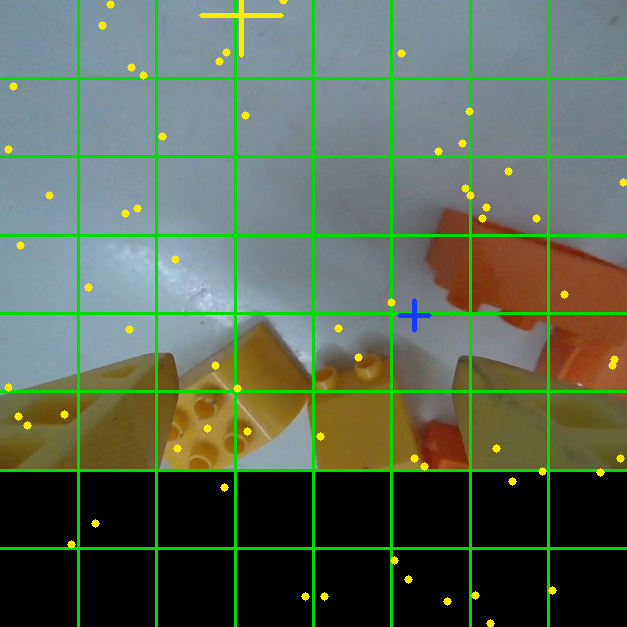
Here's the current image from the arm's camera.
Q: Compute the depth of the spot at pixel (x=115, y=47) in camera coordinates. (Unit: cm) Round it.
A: 13 centimetres
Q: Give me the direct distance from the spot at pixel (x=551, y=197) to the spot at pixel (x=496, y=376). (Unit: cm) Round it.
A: 7 centimetres
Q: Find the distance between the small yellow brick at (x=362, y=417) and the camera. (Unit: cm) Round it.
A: 12 centimetres
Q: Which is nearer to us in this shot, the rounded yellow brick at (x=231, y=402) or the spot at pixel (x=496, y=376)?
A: The spot at pixel (x=496, y=376)
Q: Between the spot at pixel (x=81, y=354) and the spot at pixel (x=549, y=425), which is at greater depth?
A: The spot at pixel (x=81, y=354)
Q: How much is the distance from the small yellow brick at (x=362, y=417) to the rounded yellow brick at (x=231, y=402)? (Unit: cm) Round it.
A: 4 centimetres
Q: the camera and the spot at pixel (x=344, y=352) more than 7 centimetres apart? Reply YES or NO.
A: YES
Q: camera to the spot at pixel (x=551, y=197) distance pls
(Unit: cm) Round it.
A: 12 centimetres
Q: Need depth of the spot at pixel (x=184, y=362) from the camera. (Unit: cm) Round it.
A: 15 centimetres
